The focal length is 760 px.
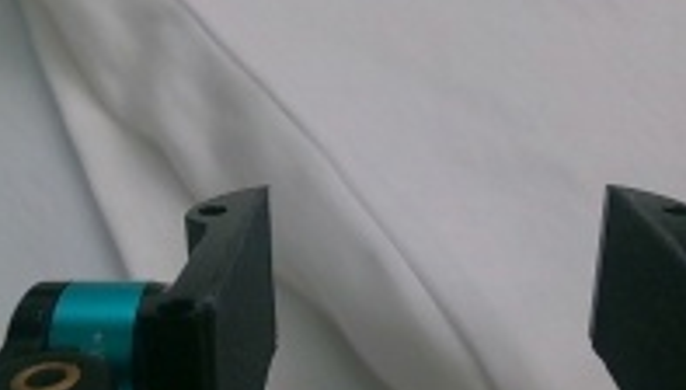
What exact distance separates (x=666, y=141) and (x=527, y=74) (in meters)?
0.041

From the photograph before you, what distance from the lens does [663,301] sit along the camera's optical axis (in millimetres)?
88

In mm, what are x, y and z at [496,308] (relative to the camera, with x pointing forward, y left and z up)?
(155, -32, -24)

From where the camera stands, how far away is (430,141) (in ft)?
0.607

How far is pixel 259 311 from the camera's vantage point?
3.78 inches

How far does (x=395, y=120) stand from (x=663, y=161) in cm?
7.2

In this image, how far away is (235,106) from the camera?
6.68 inches

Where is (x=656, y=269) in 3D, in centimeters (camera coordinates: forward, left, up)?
(9.1, -3.8, -0.9)

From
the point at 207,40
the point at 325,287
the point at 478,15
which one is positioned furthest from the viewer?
the point at 478,15

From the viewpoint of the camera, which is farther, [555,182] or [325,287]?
[555,182]

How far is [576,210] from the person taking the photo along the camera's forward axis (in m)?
0.179

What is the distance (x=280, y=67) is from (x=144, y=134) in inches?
1.57

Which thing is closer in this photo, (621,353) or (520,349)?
(621,353)

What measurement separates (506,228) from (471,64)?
0.184 ft

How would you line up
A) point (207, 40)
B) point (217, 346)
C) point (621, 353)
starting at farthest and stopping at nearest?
point (207, 40)
point (621, 353)
point (217, 346)

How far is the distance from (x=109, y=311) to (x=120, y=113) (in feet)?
0.321

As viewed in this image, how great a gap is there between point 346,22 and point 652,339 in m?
0.139

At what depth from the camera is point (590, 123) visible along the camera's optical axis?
20.1cm

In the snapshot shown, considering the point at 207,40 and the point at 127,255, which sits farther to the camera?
the point at 207,40

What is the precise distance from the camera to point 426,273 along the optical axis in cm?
15.2

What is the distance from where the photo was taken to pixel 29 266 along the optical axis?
5.63 inches

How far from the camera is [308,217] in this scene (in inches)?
6.09

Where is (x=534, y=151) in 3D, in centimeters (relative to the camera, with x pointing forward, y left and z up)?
(19.0, -4.8, 1.1)
